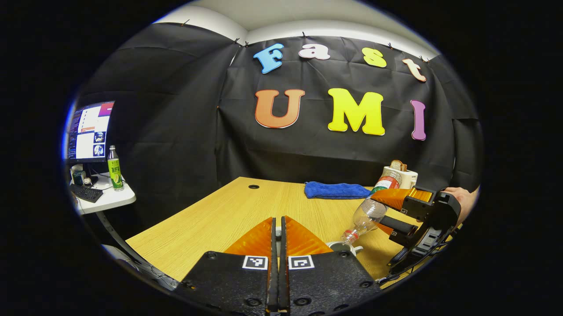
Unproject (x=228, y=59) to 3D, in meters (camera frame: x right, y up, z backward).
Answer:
(-0.425, 0.942, -0.797)

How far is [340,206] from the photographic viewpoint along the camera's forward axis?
1.552 ft

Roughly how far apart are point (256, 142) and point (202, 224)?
2.040ft

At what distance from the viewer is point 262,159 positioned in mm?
823

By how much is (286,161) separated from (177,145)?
0.635 metres

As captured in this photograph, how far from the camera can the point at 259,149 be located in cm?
81.8

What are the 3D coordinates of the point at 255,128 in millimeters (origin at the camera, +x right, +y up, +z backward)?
(-151, 225, -824)

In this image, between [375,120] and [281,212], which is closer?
[281,212]

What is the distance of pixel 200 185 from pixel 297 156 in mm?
628

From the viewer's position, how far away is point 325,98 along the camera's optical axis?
2.359 feet

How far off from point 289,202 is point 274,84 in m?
0.819

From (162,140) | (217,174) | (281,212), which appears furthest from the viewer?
(217,174)

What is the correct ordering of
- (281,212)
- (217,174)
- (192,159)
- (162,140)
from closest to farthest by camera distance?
(281,212)
(162,140)
(192,159)
(217,174)

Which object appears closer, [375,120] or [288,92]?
[375,120]

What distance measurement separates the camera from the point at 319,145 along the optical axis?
73.3cm

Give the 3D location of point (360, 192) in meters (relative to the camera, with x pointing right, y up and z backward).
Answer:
(0.371, -0.168, -0.560)

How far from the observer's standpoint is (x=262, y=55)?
2.644 feet

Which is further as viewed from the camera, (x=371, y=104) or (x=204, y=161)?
(x=204, y=161)

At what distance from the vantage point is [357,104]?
0.658 metres

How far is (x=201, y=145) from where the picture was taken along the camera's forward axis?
76.2 cm

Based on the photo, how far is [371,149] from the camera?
2.144ft

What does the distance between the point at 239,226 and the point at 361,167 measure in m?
0.678

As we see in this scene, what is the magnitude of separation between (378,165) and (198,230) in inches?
33.64
